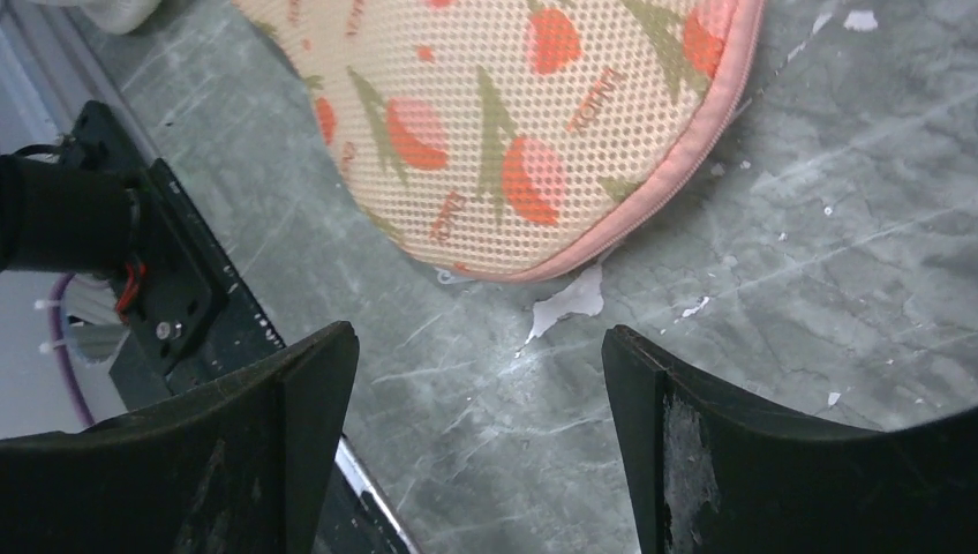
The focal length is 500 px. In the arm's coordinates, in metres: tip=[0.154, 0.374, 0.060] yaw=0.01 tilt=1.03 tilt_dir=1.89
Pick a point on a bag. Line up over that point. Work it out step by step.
Bag: pixel (524, 115)
Spot straight below the gripper: (545, 333)
Error right in the image ≈ 0.010 m (as if seen from straight overhead; perspective puts the point's pixel left of the landing spot)
Error up in the image ≈ 0.070 m
Image right, in the arm's axes = (cos(yaw), sin(yaw)) = (cos(0.01), sin(0.01)) = (1.000, 0.010)
Image up, in the arm's axes = (-sin(yaw), cos(yaw)) = (-0.010, 1.000)
Move = error right × image right + error up × image up = 0.010 × (1.000, 0.010) + 0.070 × (-0.010, 1.000) = (0.009, 0.070) m
Goal = tip + move = (0.154, 0.374) + (0.009, 0.070) = (0.163, 0.444) m
Distance to move = √(0.009² + 0.070²) = 0.071 m
Lined up before the move (within 0.02 m)? 0.071 ≥ 0.02, so no
